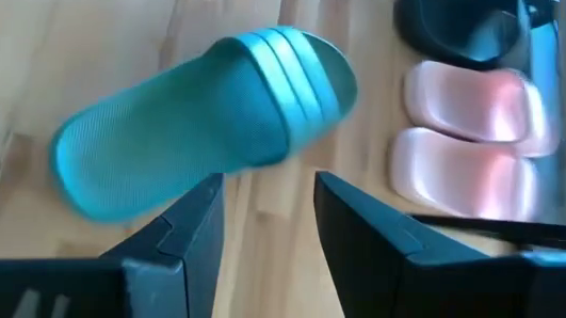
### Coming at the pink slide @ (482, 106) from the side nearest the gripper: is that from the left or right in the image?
left

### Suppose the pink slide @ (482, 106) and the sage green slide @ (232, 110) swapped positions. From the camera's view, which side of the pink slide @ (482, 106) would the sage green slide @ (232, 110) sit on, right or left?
right

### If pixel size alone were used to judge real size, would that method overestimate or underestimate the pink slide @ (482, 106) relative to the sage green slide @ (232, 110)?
underestimate

